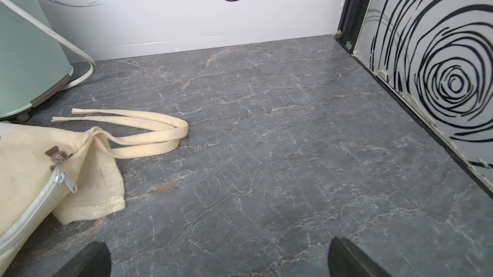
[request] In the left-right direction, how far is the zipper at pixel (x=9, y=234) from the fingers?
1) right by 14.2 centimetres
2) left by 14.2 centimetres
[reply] 2) left by 14.2 centimetres
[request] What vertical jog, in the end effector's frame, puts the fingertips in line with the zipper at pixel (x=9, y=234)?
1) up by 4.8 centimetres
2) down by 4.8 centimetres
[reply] 2) down by 4.8 centimetres
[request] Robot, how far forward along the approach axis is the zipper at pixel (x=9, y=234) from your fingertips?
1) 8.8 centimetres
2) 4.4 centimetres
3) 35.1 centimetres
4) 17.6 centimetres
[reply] 2) 4.4 centimetres
